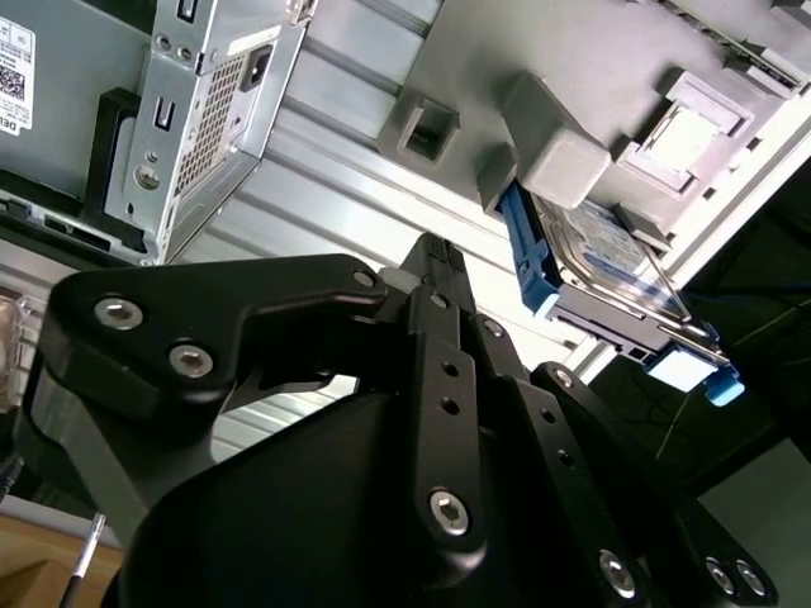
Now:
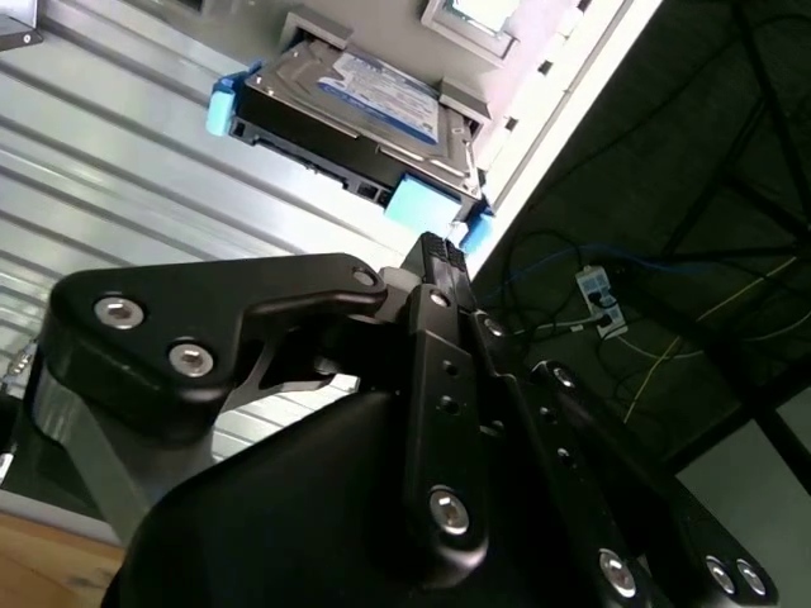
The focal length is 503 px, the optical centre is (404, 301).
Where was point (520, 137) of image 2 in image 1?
[676, 247]
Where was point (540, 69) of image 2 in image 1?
[704, 194]
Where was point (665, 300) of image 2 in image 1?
hidden
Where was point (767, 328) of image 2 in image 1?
[801, 353]
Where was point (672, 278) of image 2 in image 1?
[711, 305]
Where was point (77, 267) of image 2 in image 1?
hidden
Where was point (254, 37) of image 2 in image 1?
[454, 166]
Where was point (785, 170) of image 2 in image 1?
out of view
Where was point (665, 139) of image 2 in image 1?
hidden
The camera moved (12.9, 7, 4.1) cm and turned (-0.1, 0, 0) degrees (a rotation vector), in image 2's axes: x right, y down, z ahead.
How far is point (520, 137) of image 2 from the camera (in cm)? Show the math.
Match in image 1: (676, 247)
Lens distortion: small
Corrected for the turn = (676, 247) rotated by (0.1, 0, 0) degrees = (676, 246)
Shift in x = 676 - 520 = 156 px
Pixels from centre = 676 - 404 = 272 px
Depth = (focal length × move right - pixels from centre × move ahead) / shift = (503 × 12.9 - 272 × 4.1) / 156 = (6488.7 - 1115.2) / 156 = 5373.5 / 156 = 34.4 cm
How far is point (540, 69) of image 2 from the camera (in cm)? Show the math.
Match in image 1: (704, 194)
Lens distortion: small
Corrected for the turn = (704, 194) rotated by (0.1, 0, 0) degrees = (704, 193)
Shift in x = 704 - 540 = 164 px
Pixels from centre = 704 - 404 = 300 px
Depth = (focal length × move right - pixels from centre × move ahead) / shift = (503 × 12.9 - 300 × 4.1) / 164 = (6488.7 - 1230) / 164 = 5258.7 / 164 = 32.1 cm
